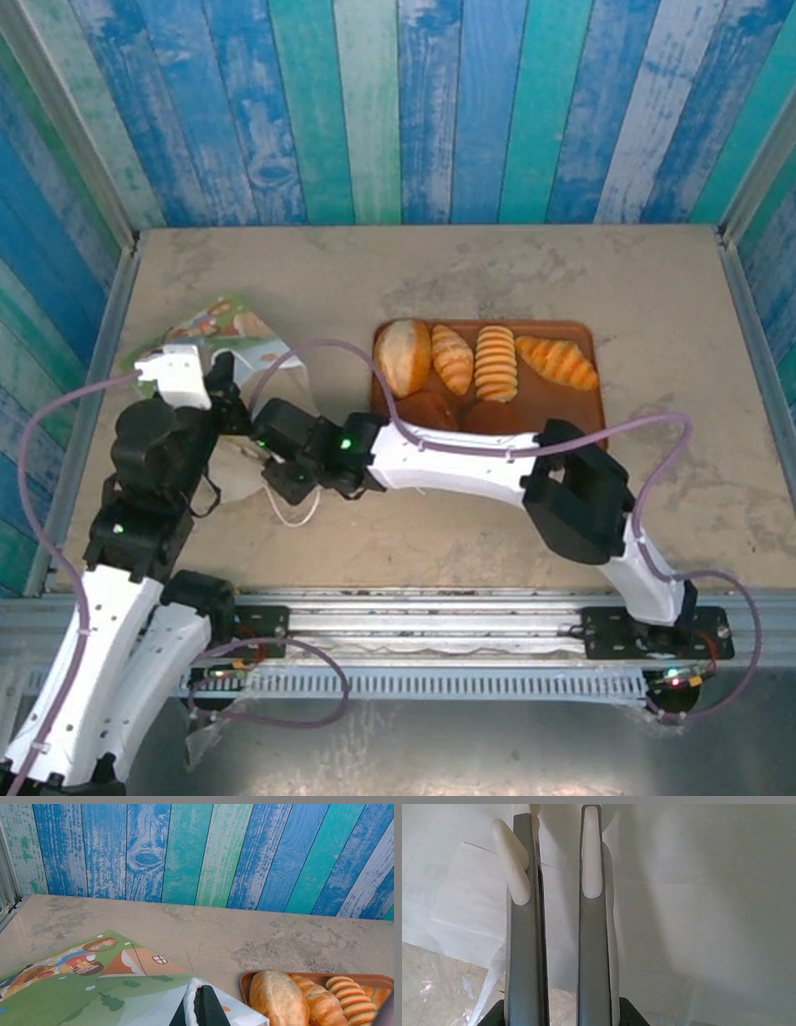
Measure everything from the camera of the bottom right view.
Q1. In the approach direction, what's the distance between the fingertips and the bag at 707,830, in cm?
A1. 12.2 cm more.

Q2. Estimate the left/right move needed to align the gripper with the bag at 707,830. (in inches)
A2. Roughly 3.4 in right.

